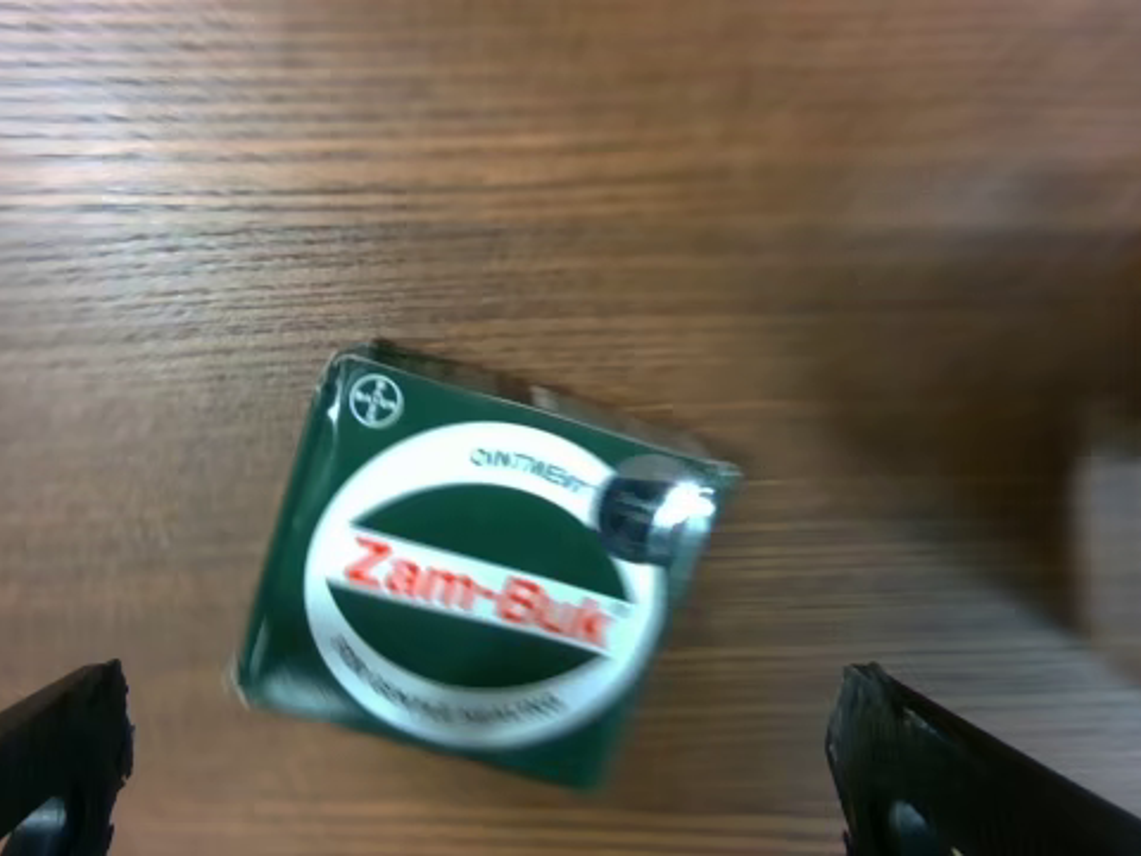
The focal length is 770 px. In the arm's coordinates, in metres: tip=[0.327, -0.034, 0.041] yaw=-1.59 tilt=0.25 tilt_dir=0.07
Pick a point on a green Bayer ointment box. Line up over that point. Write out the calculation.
Green Bayer ointment box: at (500, 512)
Going straight down, the gripper lands at: (483, 608)
Offset right in the picture ≈ 0.003 m
Offset up in the picture ≈ 0.016 m
Picture right, in the arm's axes = (cos(yaw), sin(yaw)) = (cos(-1.59), sin(-1.59)) = (-0.019, -1.000)
Picture up, in the arm's axes = (-sin(yaw), cos(yaw)) = (1.000, -0.019)
Move = offset right * picture right + offset up * picture up = 0.003 * (-0.019, -1.000) + 0.016 * (1.000, -0.019) = (0.016, -0.003) m
Target = tip + move = (0.327, -0.034) + (0.016, -0.003) = (0.343, -0.037) m
Length of the move = sqrt(0.016^2 + (-0.003)^2) = 0.016 m
Lined up before moving (within 0.02 m)? 0.016 < 0.02, so yes
